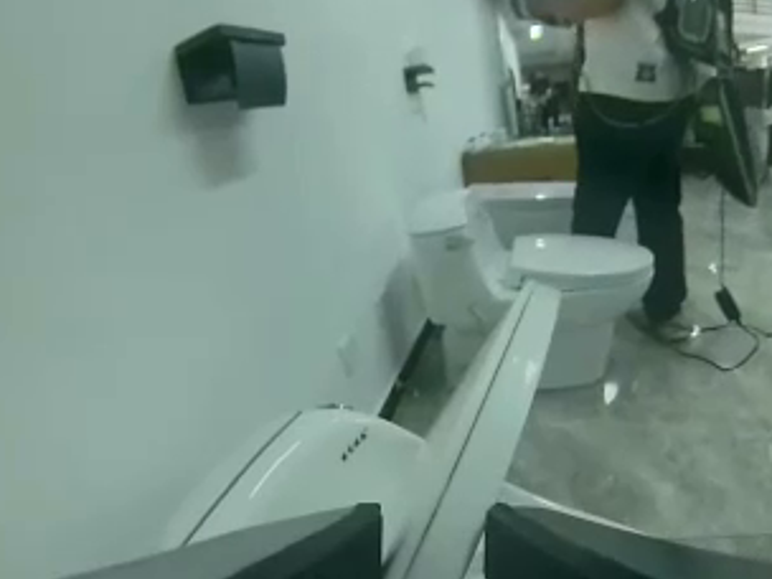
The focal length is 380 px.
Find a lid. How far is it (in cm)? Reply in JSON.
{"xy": [559, 260], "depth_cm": 110.1}
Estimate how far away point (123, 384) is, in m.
0.43
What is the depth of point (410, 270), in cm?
146.7
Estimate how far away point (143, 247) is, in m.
0.47
